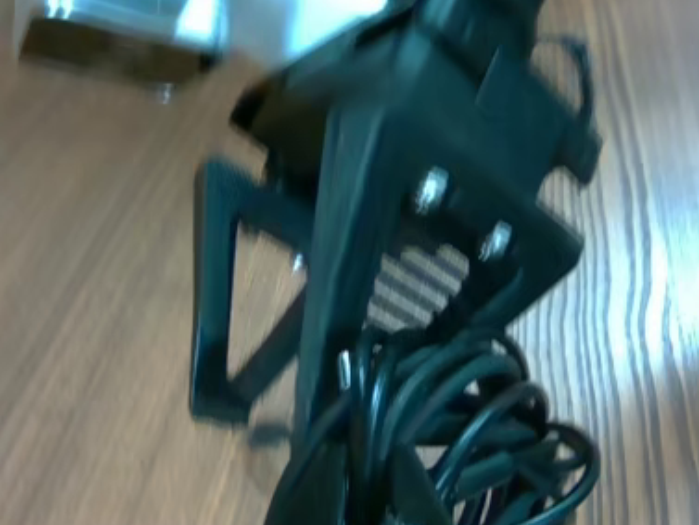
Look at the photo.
> Need the closer of point 212,362 and point 290,407 to the camera. Use a full sentence.
Checking point 212,362 against point 290,407, the one with less depth is point 212,362.
> farther from camera: point 177,453 than point 566,227?
yes
> quick check: point 660,91 or point 12,273 closer to cam? Use a full sentence.
Between point 660,91 and point 12,273, the one that comes first in depth is point 12,273.
> Would you say point 623,511 sits under 160 millimeters away from the camera?
no
